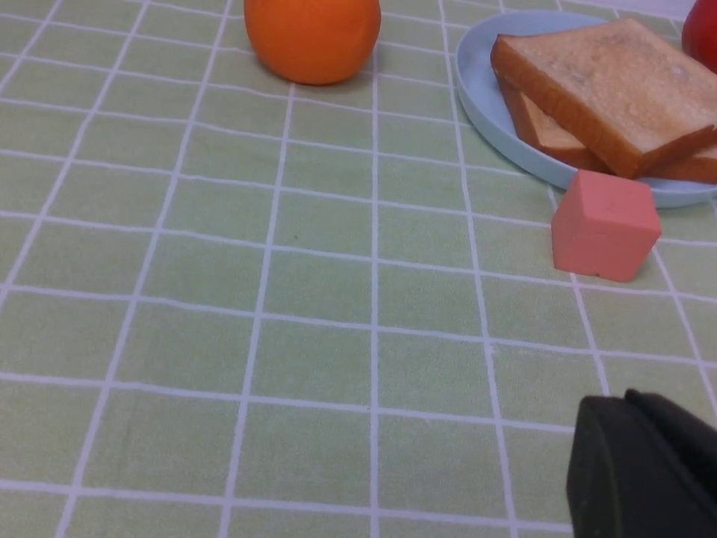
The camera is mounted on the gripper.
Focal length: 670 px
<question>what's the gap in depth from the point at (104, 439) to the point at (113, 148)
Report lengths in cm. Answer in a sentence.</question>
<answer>The point at (113, 148) sits 9.9 centimeters further back.</answer>
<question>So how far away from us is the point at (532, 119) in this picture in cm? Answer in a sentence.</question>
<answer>That's 37.0 centimeters.</answer>
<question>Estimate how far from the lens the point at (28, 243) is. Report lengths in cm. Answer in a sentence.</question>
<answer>Its depth is about 27.6 centimeters.</answer>
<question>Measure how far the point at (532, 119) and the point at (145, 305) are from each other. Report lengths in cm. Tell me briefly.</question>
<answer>About 22.8 centimeters apart.</answer>
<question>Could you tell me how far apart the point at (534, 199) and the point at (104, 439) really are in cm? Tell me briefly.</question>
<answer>About 23.7 centimeters apart.</answer>
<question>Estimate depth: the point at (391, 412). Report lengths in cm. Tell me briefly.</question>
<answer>Somewhere near 25.1 centimeters.</answer>
